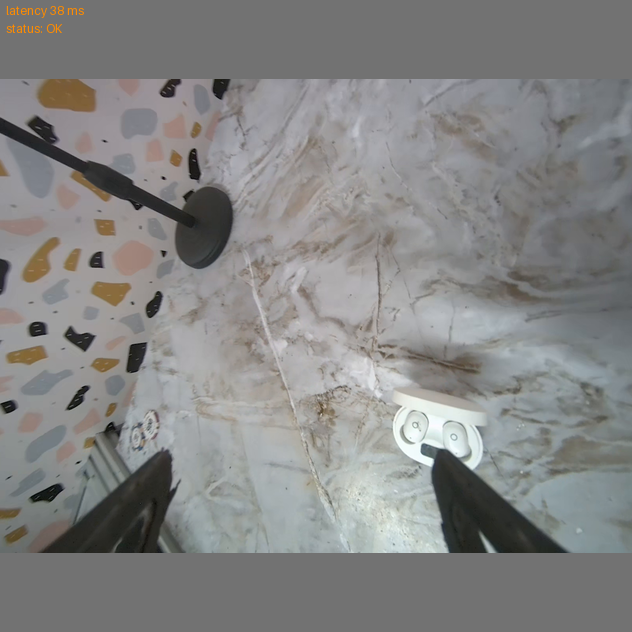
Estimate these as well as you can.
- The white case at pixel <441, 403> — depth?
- 167 mm
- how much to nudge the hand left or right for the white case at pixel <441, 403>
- 87 mm to the right
